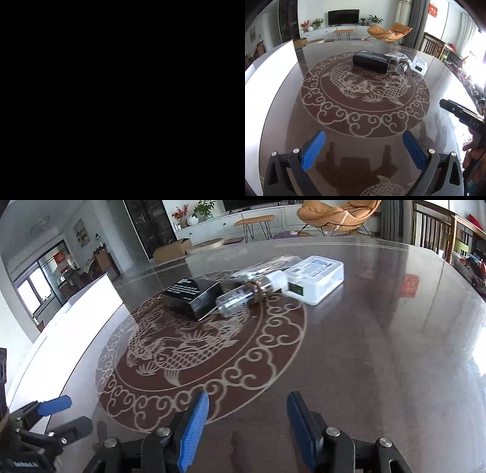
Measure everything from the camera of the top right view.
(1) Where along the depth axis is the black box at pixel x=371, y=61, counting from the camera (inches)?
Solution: Roughly 8.9 in.
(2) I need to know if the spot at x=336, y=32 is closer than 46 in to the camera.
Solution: No.
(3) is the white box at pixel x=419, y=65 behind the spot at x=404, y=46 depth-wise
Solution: No.
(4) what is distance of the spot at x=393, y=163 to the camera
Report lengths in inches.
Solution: Roughly 4.5 in.
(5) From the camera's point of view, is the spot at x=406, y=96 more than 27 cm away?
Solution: No.
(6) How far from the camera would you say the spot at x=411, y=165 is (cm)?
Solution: Roughly 11.1 cm.
